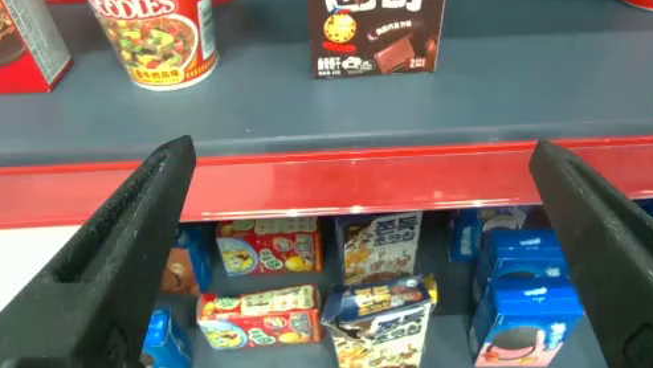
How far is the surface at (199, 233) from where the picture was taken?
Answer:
585 mm
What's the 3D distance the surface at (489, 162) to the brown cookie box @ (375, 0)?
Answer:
125 mm
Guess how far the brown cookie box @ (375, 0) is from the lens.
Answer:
279 mm
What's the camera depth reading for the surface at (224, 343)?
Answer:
573 mm
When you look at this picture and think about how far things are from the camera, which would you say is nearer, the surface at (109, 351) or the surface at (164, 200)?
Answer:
the surface at (109, 351)
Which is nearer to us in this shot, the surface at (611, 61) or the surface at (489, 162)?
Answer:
the surface at (489, 162)
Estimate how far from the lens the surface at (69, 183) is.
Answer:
261 mm
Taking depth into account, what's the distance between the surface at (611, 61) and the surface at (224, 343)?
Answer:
520 mm
